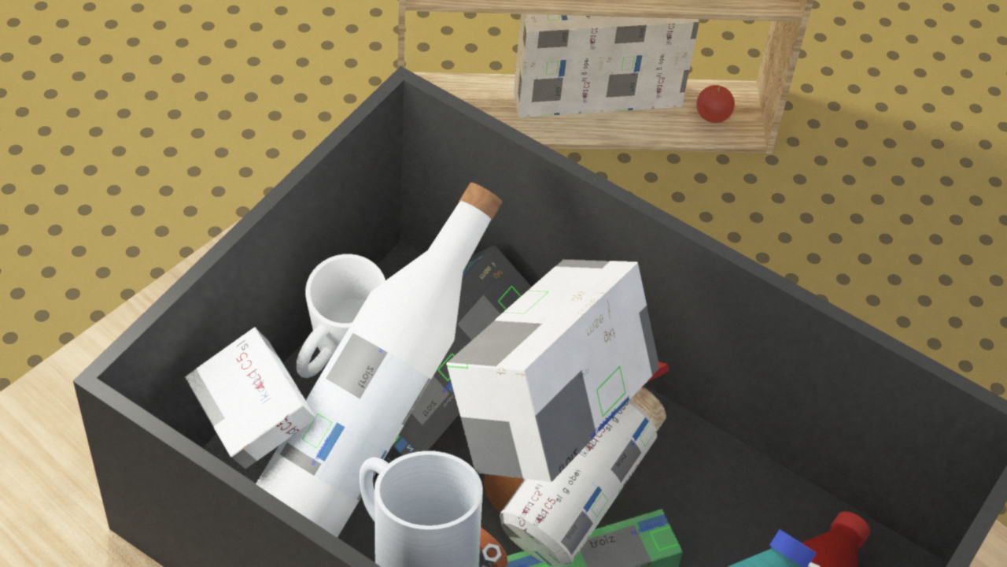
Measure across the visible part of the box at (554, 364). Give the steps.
Actual size ≈ 11.2 cm
Opposite edges: (506, 310), (606, 423)
Size in pixels = sqrt((606 - 506)^2 + (423 - 310)^2) = 151 px
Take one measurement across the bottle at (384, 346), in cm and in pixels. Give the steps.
Actual size ≈ 7.4 cm
Opposite edges: (350, 326), (432, 375)
Size in pixels = sqrt((432 - 350)^2 + (375 - 326)^2) = 96 px
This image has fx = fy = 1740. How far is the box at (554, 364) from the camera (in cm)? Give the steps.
Depth = focal length * actual size / size in pixels = 1740 * 11.2 / 151 = 129.1 cm
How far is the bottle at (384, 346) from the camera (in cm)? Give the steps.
Depth = focal length * actual size / size in pixels = 1740 * 7.4 / 96 = 134.1 cm
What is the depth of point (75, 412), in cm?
150.9
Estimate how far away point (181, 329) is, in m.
1.347
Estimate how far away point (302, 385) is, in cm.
153.6
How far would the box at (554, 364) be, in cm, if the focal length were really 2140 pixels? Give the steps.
Depth = focal length * actual size / size in pixels = 2140 * 11.2 / 151 = 158.7 cm
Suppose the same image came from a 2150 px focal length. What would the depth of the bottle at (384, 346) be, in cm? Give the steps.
Depth = focal length * actual size / size in pixels = 2150 * 7.4 / 96 = 165.7 cm
